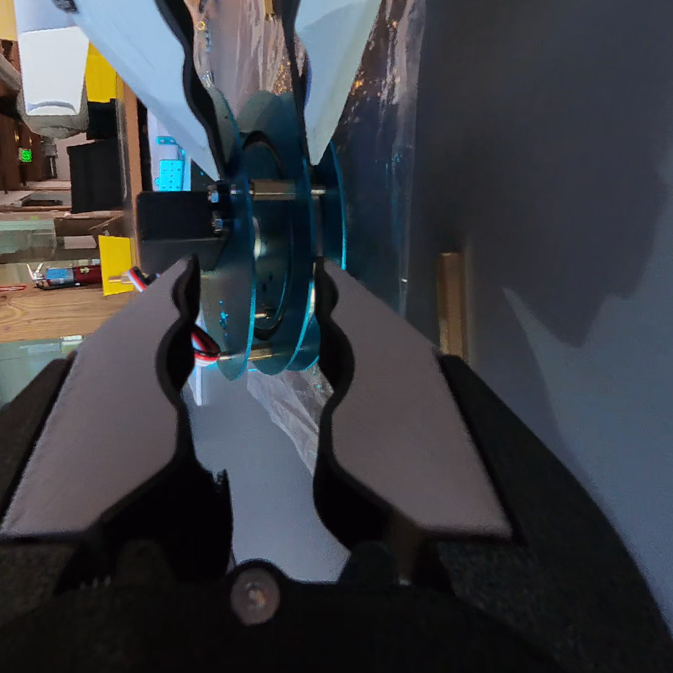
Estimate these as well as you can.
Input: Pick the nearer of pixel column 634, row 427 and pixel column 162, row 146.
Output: pixel column 634, row 427
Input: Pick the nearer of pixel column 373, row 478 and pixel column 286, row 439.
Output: pixel column 373, row 478
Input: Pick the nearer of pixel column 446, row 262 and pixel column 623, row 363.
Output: pixel column 623, row 363
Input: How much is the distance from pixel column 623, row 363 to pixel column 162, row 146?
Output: 49.5 cm
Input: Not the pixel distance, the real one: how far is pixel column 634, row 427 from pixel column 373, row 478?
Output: 5.3 cm
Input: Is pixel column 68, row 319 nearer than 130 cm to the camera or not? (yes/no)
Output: no
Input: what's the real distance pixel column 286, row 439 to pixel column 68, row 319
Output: 265.7 cm
